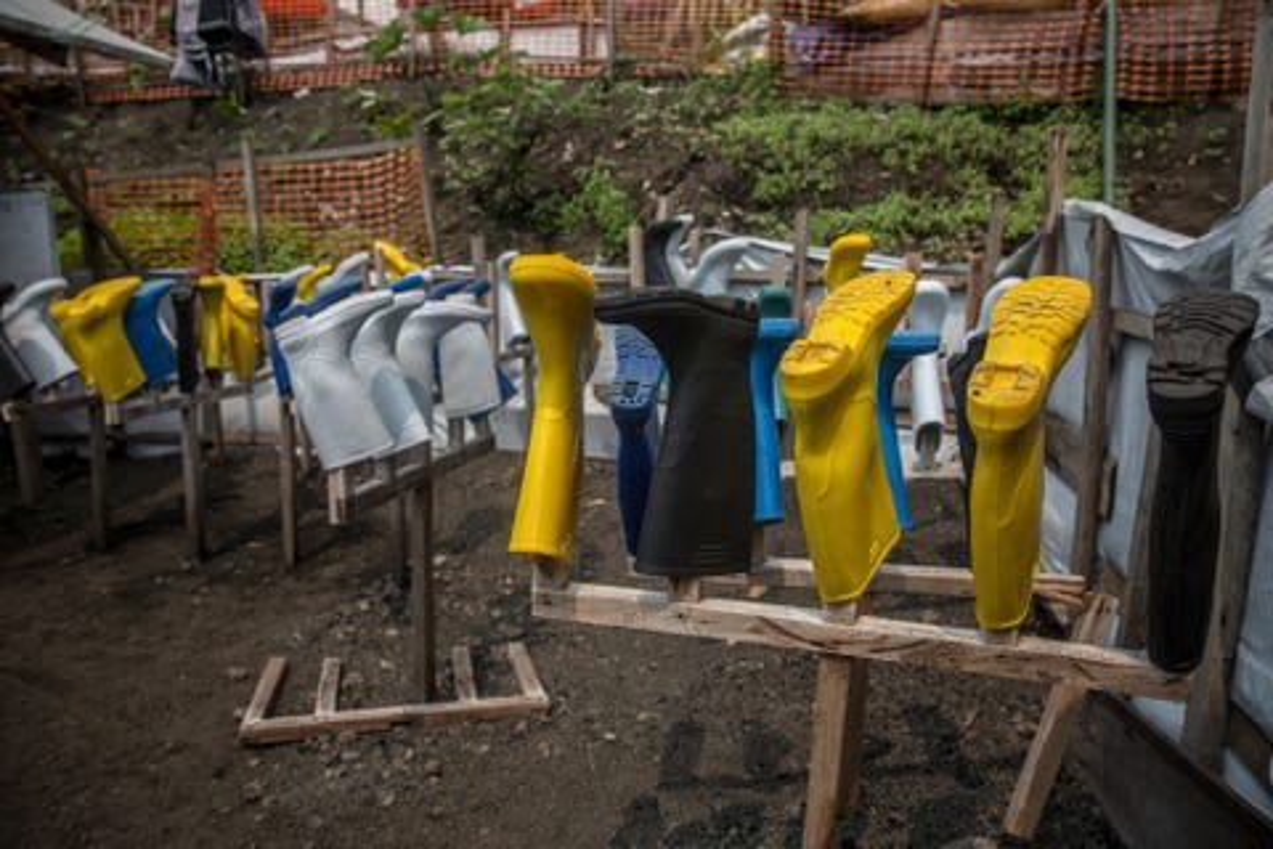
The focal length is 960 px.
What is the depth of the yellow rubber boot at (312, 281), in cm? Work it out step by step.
Endpoints: (326, 263), (299, 301)
True size: about 24.6 cm
Apparent size = sqrt((326 - 299)^2 + (301 - 263)^2) = 47 px
Depth = focal length * true size / apparent size = 960 * 24.6 / 47 = 502.5 cm
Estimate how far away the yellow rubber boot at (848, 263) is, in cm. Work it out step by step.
Endpoints: (857, 232), (828, 293)
True size: about 20.1 cm
Apparent size = sqrt((857 - 828)^2 + (293 - 232)^2) = 68 px
Depth = focal length * true size / apparent size = 960 * 20.1 / 68 = 283.8 cm
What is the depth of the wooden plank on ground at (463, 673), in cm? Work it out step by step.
Endpoints: (458, 644), (467, 700)
True size: about 23.6 cm
Apparent size = sqrt((467 - 458)^2 + (700 - 644)^2) = 57 px
Depth = focal length * true size / apparent size = 960 * 23.6 / 57 = 397.5 cm
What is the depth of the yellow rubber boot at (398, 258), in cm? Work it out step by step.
Endpoints: (375, 239), (418, 273)
True size: about 30.6 cm
Apparent size = sqrt((418 - 375)^2 + (273 - 239)^2) = 55 px
Depth = focal length * true size / apparent size = 960 * 30.6 / 55 = 534.1 cm
